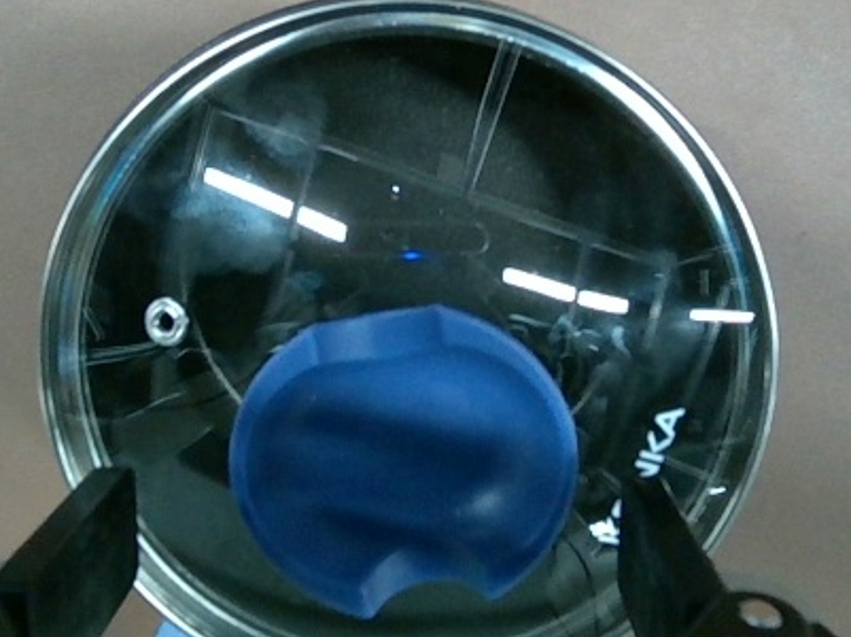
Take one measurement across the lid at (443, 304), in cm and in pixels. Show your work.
True span ≈ 17.2 cm
Endpoints: (150, 598), (654, 94)
Span in pixels = √((654 − 150)² + (598 − 94)²) = 713 px
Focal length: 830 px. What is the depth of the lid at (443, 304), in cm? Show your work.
Distance from the camera = focal length × true span / span in pixels = 830 × 17.2 / 713 = 20.0 cm
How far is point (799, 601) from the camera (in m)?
0.297
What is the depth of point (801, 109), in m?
0.266
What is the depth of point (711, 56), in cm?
26.4
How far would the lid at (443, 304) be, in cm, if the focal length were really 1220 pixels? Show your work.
Distance from the camera = focal length × true span / span in pixels = 1220 × 17.2 / 713 = 29.4 cm
